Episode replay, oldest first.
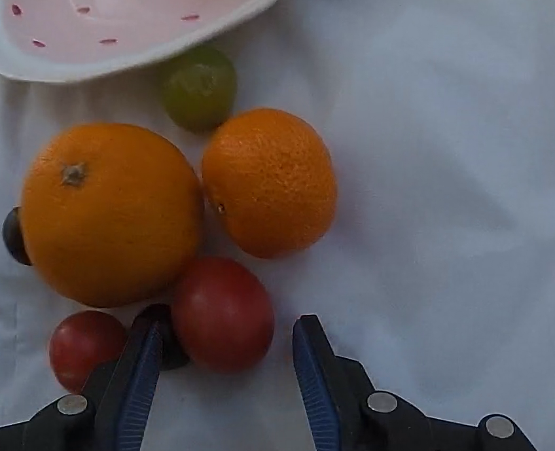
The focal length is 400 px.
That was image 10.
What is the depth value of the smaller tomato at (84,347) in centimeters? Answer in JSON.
{"result_cm": 11.7}
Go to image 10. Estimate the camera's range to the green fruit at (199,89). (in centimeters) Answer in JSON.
{"result_cm": 13.4}
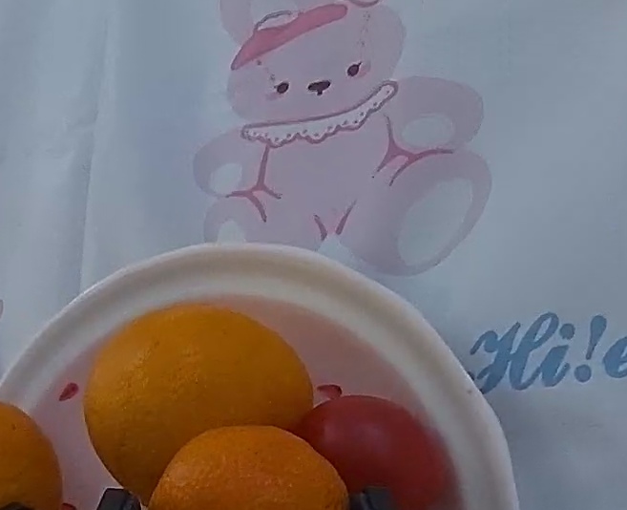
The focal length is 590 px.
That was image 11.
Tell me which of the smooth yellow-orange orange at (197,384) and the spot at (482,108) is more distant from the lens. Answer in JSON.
{"result": "spot at (482,108)"}
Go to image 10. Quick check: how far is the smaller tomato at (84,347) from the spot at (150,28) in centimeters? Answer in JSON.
{"result_cm": 13.5}
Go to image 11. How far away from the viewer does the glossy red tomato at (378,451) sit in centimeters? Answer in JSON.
{"result_cm": 13.3}
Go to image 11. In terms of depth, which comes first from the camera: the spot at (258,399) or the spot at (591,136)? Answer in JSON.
{"result": "spot at (258,399)"}
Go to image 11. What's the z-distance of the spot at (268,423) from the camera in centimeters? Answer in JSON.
{"result_cm": 13.8}
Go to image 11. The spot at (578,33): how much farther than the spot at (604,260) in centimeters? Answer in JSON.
{"result_cm": 2.6}
